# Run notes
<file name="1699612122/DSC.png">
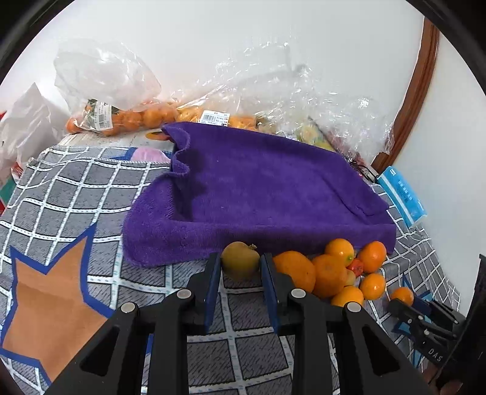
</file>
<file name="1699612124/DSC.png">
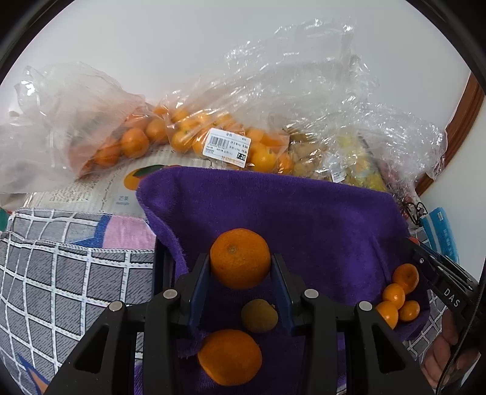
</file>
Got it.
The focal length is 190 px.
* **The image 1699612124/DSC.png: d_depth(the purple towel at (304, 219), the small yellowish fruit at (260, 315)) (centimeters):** 9
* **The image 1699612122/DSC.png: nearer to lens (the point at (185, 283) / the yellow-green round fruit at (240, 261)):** yellow-green round fruit at (240, 261)
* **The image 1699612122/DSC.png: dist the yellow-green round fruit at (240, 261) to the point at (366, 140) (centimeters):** 53
